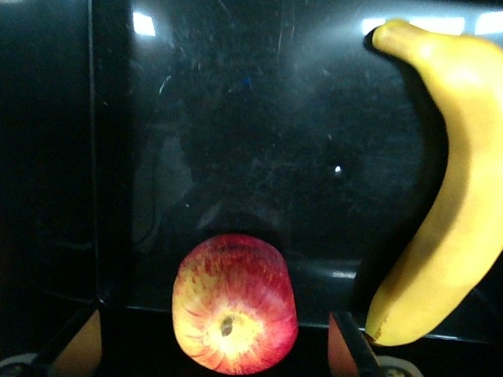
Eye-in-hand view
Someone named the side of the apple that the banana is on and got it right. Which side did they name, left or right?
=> Right.
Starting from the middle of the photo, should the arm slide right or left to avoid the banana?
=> Left.
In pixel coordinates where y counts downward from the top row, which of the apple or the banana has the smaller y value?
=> The banana.
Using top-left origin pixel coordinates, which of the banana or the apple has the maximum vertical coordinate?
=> The apple.
